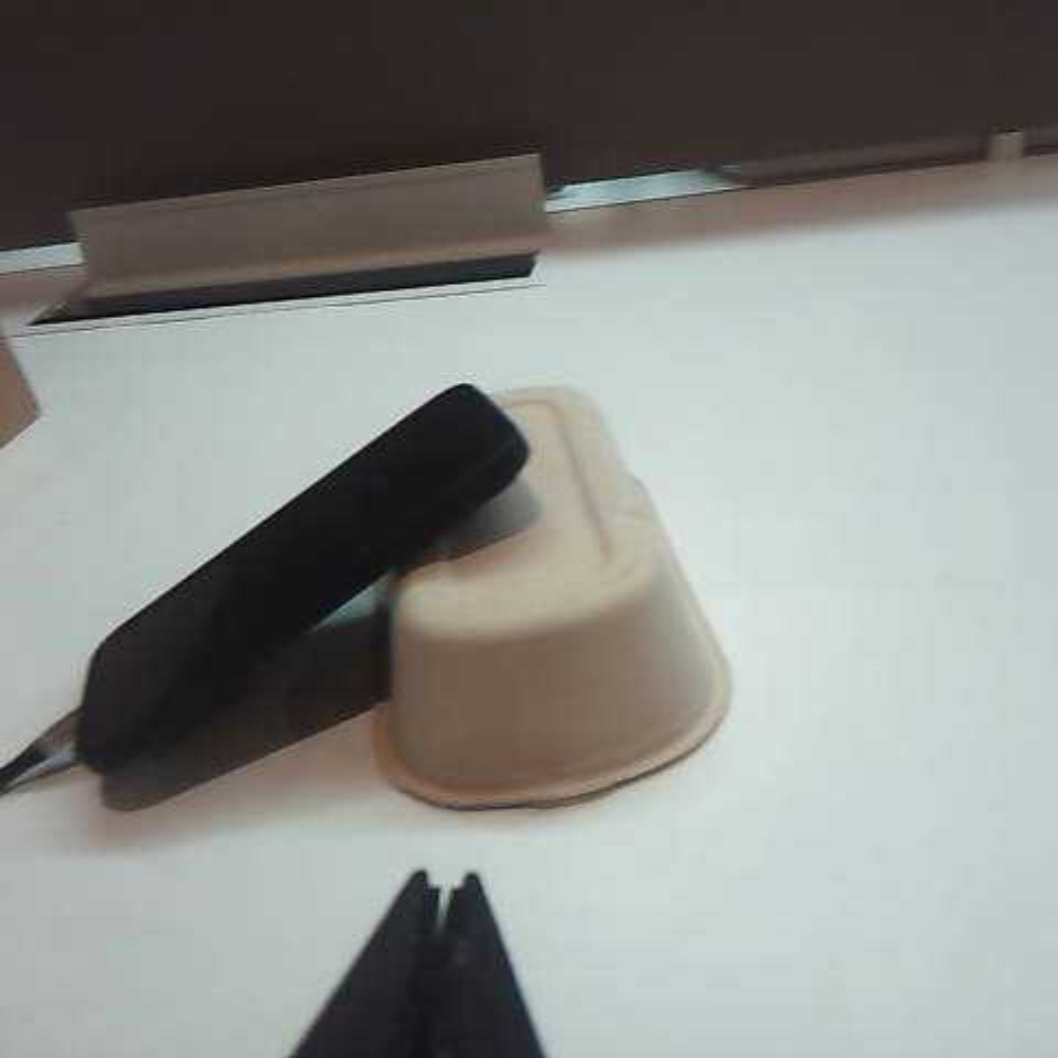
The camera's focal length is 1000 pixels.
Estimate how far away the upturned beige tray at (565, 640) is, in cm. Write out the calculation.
Actual span ≈ 9.3 cm
Opposite edges: (391, 671), (670, 539)
Span in pixels = √((670 - 391)² + (671 - 539)²) = 309 px
Distance = focal length × actual span / span in pixels = 1000 × 9.3 / 309 = 30.1 cm
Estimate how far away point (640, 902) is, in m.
0.256
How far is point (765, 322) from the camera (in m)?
0.544
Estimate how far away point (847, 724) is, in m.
0.296
